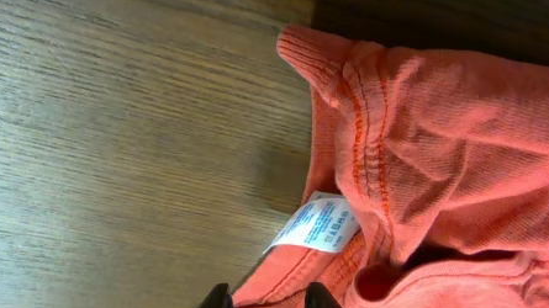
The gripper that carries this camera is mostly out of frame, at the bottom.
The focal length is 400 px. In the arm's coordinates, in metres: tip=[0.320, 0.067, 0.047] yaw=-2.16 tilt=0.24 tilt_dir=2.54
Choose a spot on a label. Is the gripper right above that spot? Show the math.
Label: at (315, 223)
Spot straight below the gripper: (272, 155)
Offset right in the image ≈ 0.015 m
Offset up in the image ≈ -0.019 m
Image right, in the arm's axes = (cos(yaw), sin(yaw)) = (cos(-2.16), sin(-2.16)) = (-0.556, -0.831)
Image up, in the arm's axes = (-sin(yaw), cos(yaw)) = (0.831, -0.556)
Move = offset right × image right + offset up × image up = 0.015 × (-0.556, -0.831) + (-0.019) × (0.831, -0.556) = (-0.024, -0.002) m
New position = tip + move = (0.320, 0.067) + (-0.024, -0.002) = (0.296, 0.065) m
Length of the move = √((-0.024)² + (-0.002)²) = 0.024 m
Lined up (within 0.02 m)? 0.024 ≥ 0.02, so no
